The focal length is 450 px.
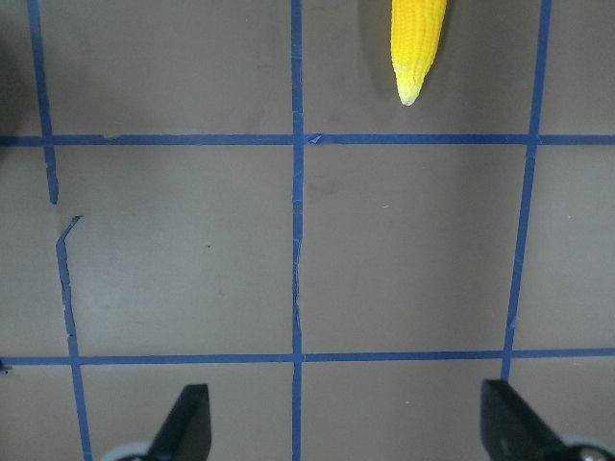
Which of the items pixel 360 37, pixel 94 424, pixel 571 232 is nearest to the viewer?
pixel 360 37

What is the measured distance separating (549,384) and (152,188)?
1.724 feet

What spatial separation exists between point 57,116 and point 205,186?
0.166 metres

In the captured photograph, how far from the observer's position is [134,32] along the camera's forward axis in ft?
1.462

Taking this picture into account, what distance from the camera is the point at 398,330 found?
1.732ft

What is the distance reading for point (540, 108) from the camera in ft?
1.560

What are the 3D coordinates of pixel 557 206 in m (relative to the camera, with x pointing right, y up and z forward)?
(0.278, 0.028, 0.500)

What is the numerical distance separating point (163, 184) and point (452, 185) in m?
0.313

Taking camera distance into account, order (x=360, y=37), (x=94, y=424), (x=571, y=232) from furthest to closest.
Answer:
(x=94, y=424), (x=571, y=232), (x=360, y=37)

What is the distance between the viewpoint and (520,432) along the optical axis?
11.8cm

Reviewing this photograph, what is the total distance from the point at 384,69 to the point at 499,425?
15.74 inches

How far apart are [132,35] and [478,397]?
56.6 centimetres

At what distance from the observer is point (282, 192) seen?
19.18 inches

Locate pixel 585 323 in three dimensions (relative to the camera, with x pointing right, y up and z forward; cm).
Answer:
(33.1, -11.1, 53.3)

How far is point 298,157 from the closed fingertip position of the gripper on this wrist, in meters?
0.348

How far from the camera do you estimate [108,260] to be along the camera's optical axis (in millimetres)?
498

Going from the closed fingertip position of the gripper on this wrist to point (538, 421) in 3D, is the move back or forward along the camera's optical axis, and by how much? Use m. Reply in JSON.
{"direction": "back", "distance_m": 0.042}

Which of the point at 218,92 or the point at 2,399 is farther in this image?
the point at 2,399

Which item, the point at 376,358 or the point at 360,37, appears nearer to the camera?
the point at 360,37

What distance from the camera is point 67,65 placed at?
45.1 centimetres

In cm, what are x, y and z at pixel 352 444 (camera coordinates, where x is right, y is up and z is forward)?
(5.3, -26.8, 55.9)

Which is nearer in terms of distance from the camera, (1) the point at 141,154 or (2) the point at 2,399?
(1) the point at 141,154

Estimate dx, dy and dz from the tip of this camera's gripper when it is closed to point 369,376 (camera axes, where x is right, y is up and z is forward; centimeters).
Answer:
(6.1, -11.9, 38.0)

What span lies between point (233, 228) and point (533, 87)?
354mm

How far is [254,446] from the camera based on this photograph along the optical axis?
0.556m

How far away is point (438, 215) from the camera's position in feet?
1.636

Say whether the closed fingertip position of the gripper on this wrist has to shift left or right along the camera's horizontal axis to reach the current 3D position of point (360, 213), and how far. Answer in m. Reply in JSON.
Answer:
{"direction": "right", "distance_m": 0.045}
